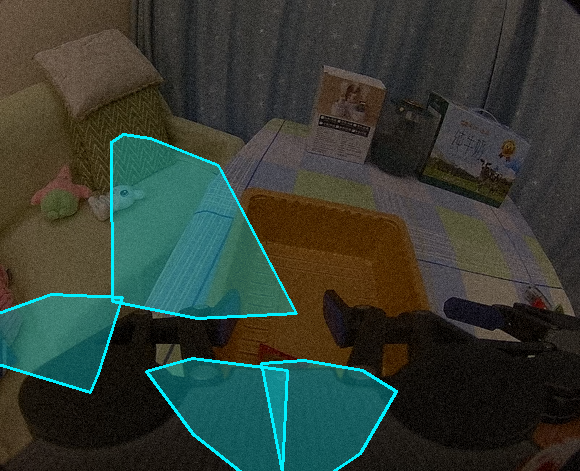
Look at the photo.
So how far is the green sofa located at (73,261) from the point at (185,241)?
58.2cm.
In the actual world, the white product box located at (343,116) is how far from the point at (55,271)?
88.7cm.
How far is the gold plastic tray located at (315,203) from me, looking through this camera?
33.6cm.
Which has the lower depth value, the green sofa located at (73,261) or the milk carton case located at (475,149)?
The milk carton case.
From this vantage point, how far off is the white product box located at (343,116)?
51.8cm.
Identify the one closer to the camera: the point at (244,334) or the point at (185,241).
The point at (244,334).
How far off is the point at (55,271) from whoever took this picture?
58.9cm.
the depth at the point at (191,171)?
104.8cm.
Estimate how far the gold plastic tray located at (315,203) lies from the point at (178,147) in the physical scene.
96.3cm.
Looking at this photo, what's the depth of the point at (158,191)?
92.4cm.
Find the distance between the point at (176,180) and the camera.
98.7cm.
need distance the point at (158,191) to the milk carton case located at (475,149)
100.7cm.
